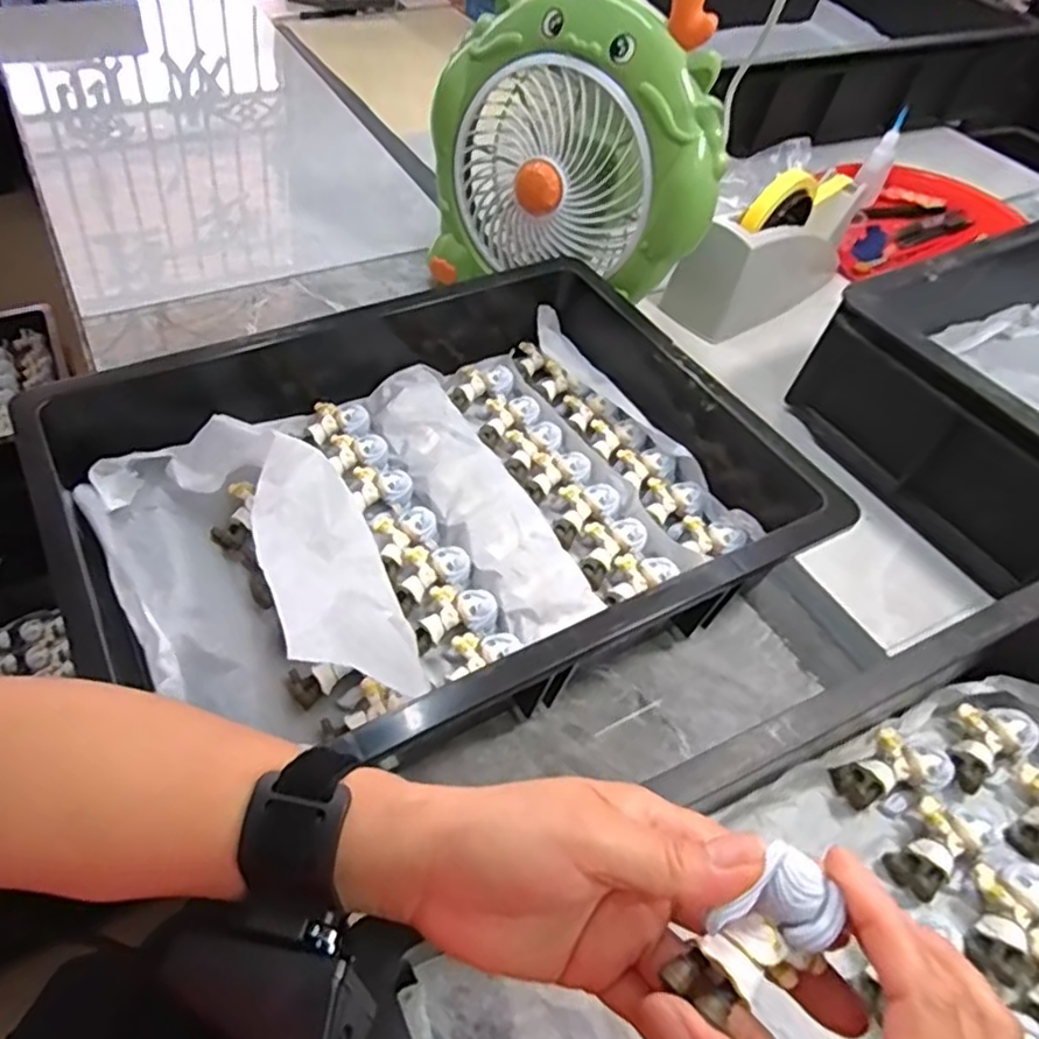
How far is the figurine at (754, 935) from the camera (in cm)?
23.2
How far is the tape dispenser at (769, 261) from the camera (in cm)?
68.3
